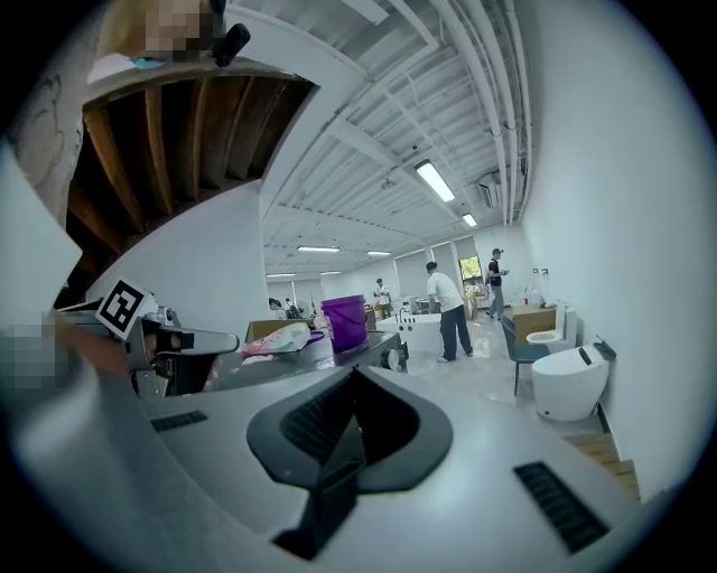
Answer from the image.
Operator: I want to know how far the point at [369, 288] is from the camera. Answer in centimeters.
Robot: Its depth is about 504.5 centimeters.
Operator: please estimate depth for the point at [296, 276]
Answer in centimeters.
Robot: Roughly 441.6 centimeters.
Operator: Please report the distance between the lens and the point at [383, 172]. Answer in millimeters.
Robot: Looks like 2110 millimeters.
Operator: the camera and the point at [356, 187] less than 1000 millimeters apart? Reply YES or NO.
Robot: NO
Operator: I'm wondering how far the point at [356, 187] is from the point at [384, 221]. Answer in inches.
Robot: I'd say 59.9 inches.
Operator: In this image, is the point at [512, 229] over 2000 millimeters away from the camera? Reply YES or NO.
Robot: YES
